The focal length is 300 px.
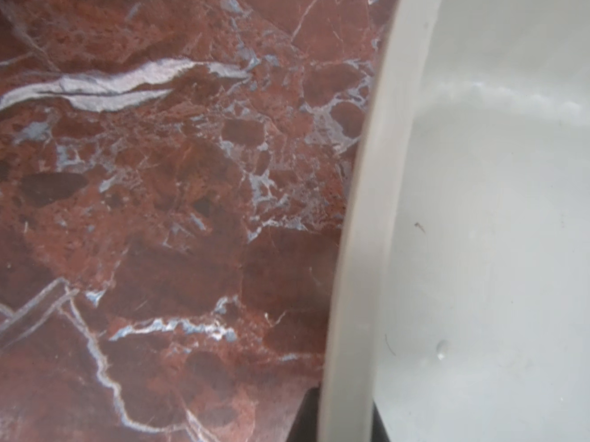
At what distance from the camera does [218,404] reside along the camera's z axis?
0.145 meters

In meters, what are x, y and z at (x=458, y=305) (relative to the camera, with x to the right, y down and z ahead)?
(0.067, 0.032, 0.113)

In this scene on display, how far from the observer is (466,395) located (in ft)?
0.364

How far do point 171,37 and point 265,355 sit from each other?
0.504 ft

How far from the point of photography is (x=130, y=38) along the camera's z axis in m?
0.163

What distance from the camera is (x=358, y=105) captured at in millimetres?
157

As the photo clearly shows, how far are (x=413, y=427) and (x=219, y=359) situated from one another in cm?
9.1

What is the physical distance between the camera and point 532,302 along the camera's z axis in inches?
4.46

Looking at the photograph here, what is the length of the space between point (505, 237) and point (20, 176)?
218 millimetres

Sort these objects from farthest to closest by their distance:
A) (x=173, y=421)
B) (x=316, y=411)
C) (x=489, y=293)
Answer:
(x=173, y=421) → (x=489, y=293) → (x=316, y=411)

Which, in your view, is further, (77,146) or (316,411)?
(77,146)

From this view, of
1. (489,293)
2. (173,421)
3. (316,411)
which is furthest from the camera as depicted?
(173,421)

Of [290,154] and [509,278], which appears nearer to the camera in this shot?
[509,278]

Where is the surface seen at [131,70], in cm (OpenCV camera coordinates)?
(-7.7, -6.8, 16.1)

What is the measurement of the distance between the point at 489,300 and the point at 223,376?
0.124 metres

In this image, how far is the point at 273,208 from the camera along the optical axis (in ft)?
0.502

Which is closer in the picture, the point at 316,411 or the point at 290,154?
the point at 316,411

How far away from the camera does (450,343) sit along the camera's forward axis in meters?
0.112

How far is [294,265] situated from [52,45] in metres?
0.150

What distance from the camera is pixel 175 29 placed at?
0.163m

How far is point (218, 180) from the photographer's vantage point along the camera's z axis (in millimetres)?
155

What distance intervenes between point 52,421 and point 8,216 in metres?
0.088

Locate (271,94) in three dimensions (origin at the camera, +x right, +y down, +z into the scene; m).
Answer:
(-0.010, -0.060, 0.159)
